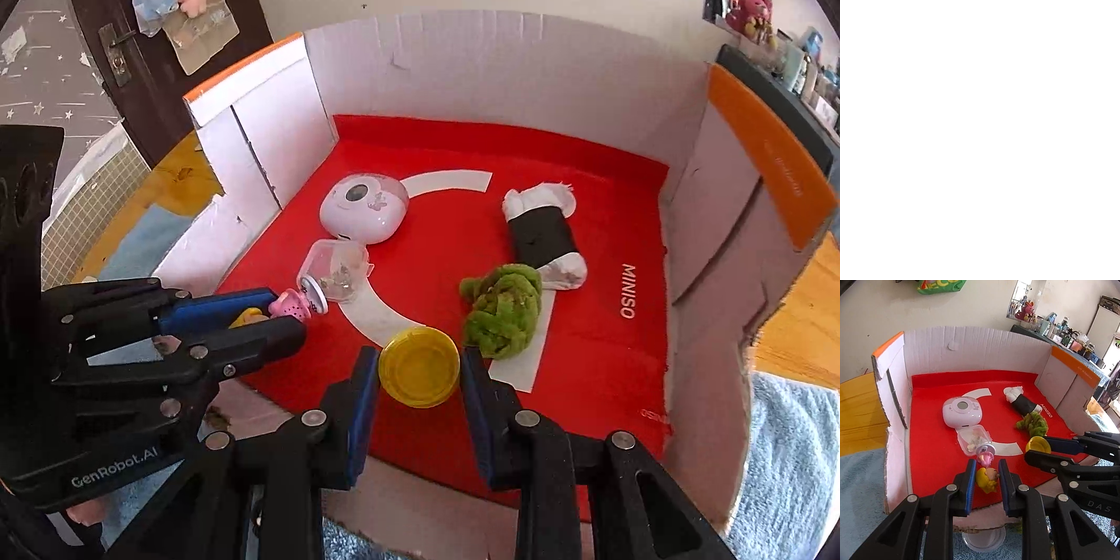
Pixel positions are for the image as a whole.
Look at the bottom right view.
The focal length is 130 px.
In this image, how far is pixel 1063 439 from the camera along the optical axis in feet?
0.436

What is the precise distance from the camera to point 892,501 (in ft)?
0.222

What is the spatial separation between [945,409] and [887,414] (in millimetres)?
75

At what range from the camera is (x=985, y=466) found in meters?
0.115

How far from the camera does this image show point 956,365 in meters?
0.209

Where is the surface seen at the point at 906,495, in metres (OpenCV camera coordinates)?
(-0.072, 0.071, 0.097)

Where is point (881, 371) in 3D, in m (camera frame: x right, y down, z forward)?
(-0.079, -0.040, 0.079)

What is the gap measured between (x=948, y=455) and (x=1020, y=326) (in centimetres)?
131.0

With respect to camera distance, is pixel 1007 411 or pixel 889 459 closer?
pixel 889 459

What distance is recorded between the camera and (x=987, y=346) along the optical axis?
7.86 inches

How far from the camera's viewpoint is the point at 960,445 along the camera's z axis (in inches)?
6.06

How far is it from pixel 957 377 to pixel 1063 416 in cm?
21.3

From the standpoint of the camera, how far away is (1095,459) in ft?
0.393

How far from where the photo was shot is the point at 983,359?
216mm

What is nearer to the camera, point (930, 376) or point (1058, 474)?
point (1058, 474)

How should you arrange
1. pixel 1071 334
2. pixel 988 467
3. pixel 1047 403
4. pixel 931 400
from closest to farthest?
pixel 988 467
pixel 931 400
pixel 1047 403
pixel 1071 334

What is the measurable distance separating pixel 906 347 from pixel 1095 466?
0.263 metres
